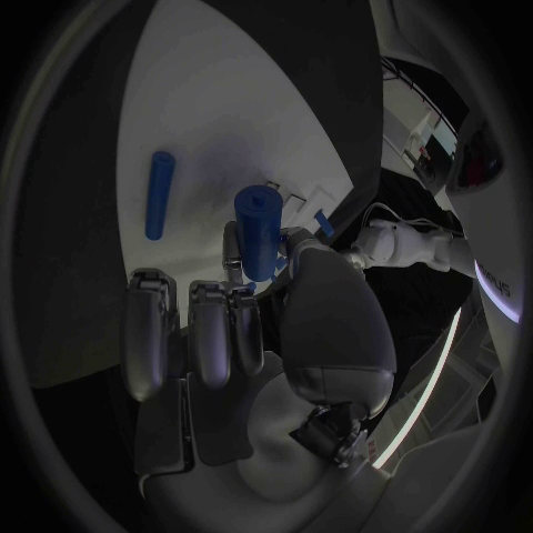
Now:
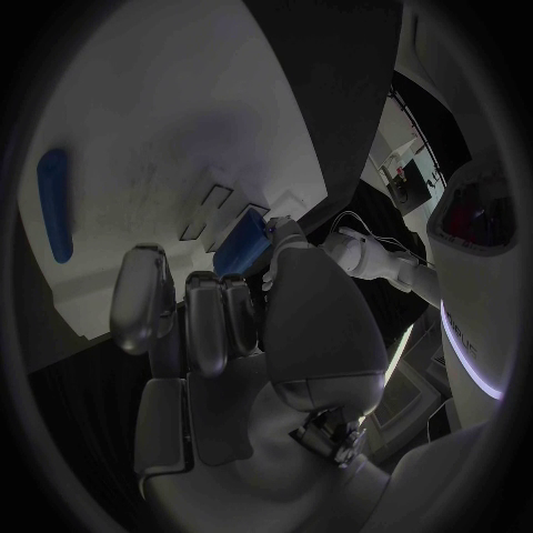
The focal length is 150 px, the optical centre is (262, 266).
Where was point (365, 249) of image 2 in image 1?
[398, 236]
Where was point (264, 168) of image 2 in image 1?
[296, 166]
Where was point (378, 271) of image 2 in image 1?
[414, 256]
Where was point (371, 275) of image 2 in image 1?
[408, 262]
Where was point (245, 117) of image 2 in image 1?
[279, 129]
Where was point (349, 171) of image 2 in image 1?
[368, 159]
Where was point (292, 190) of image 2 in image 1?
[320, 185]
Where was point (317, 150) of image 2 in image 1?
[334, 145]
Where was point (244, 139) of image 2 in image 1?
[280, 145]
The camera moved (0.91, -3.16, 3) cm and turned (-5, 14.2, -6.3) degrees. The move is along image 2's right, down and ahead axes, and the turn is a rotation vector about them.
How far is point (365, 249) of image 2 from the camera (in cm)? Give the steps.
Same point in image 1: (398, 236)
Lens distortion: too large to triangulate
Depth ≈ 38.6 cm
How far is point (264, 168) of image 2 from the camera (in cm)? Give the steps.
Same point in image 1: (296, 166)
Lens distortion: too large to triangulate
Depth ≈ 12.0 cm
